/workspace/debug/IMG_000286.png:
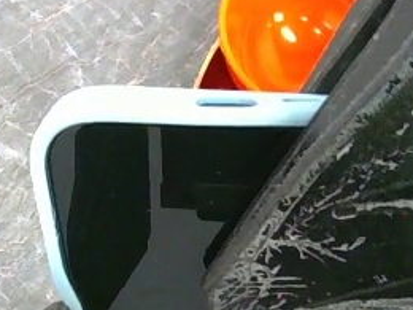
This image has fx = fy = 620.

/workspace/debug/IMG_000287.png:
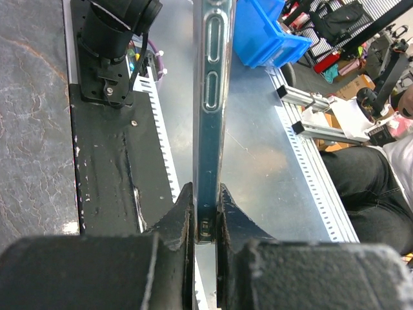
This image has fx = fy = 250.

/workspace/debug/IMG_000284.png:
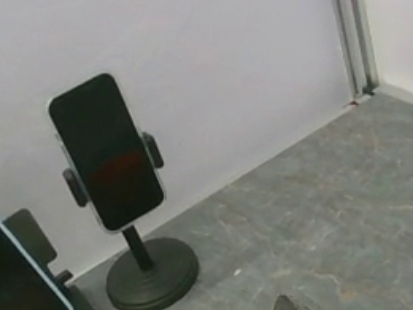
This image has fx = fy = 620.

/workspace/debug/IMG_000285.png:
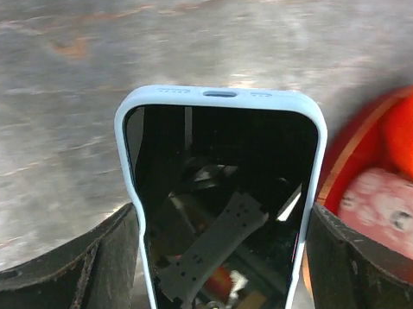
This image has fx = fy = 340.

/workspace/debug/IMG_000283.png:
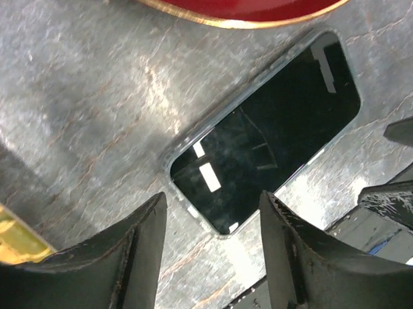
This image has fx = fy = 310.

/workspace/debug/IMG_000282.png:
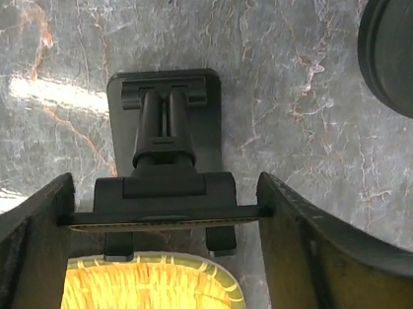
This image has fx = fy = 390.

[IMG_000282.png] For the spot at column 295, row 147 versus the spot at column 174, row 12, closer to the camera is the spot at column 174, row 12.
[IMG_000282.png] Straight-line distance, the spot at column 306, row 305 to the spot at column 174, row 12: 6.9 inches.
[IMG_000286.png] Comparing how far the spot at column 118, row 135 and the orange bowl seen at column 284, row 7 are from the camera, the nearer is the spot at column 118, row 135.
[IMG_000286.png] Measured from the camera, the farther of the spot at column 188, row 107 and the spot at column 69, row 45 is the spot at column 69, row 45.
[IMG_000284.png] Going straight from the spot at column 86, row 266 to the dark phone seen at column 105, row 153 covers 12.9 inches.
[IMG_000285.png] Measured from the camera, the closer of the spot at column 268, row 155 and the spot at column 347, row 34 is the spot at column 268, row 155.
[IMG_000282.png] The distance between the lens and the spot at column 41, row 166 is 10.2 inches.
